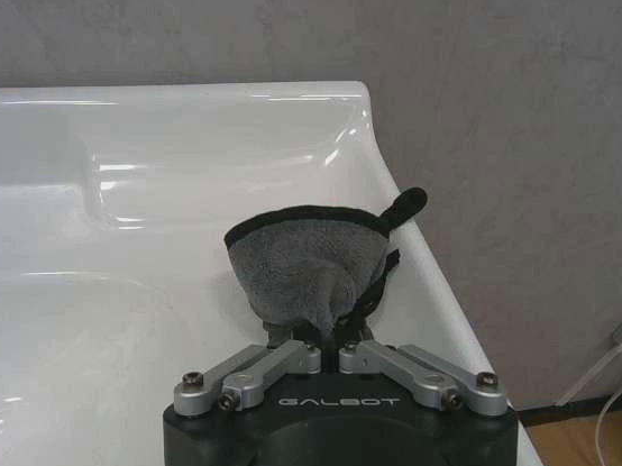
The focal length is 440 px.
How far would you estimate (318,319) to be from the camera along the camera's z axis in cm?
18.1

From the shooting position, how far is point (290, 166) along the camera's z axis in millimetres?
339

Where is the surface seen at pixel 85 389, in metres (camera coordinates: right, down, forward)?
(-0.141, 0.098, 0.271)

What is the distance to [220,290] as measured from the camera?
0.910ft

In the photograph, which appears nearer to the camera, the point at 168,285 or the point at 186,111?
the point at 168,285

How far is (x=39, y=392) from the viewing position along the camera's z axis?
0.288 meters

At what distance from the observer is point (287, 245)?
0.687ft

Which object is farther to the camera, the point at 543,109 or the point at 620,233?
the point at 620,233

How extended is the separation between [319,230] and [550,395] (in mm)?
963

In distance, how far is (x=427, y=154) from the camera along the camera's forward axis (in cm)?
44.1

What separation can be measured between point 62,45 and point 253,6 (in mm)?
139

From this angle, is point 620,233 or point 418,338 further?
point 620,233

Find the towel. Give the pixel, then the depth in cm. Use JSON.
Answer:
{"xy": [305, 258], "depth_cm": 20.4}

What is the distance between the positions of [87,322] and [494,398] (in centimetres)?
25.3

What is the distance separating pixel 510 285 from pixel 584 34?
0.353 meters

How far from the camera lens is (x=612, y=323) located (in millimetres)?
767

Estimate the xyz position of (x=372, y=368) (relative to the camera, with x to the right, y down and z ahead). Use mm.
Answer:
(21, 48, 154)

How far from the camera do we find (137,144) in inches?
12.78
